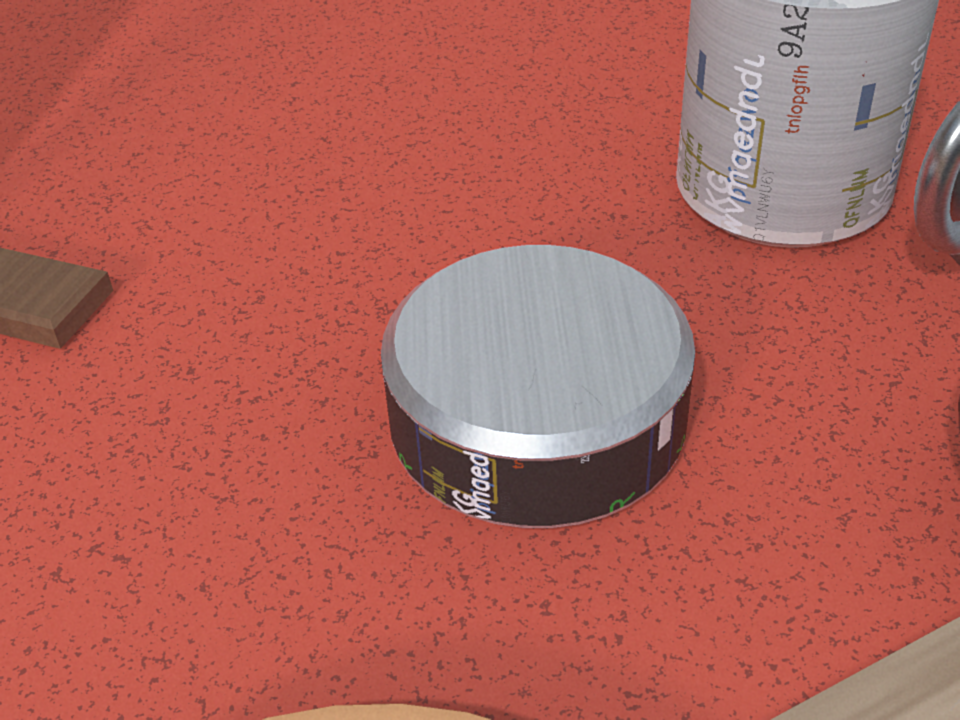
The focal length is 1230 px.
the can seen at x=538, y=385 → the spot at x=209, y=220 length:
7 inches
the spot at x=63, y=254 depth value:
17 inches
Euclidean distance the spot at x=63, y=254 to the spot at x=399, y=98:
6 inches
